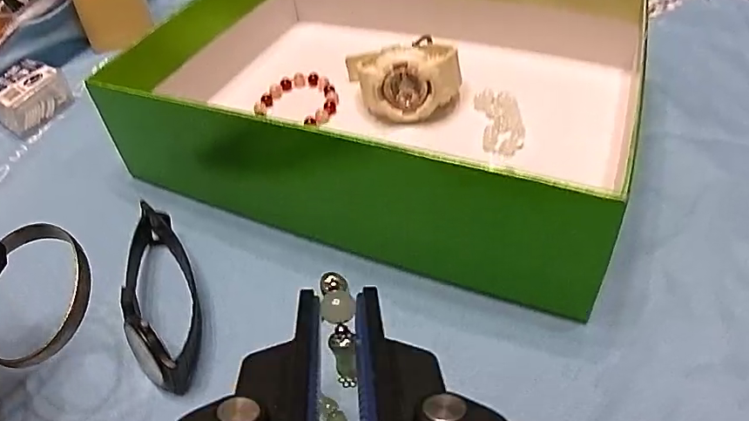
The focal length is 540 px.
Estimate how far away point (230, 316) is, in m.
0.233
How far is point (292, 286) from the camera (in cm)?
24.2
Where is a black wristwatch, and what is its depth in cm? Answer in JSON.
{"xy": [172, 374], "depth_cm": 19.5}
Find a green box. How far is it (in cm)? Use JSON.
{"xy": [496, 228], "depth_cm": 19.0}
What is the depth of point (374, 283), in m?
0.236
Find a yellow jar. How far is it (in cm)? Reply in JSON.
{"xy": [110, 1], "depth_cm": 45.4}
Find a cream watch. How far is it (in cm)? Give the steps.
Pixel: (404, 83)
Endpoints: (362, 95), (459, 68)
Span in the image = sqrt((459 - 362)**2 + (95 - 68)**2) = 101 px
True span ~ 5.9 cm
Depth = focal length * true span / span in the image = 540 * 5.9 / 101 = 31.5 cm
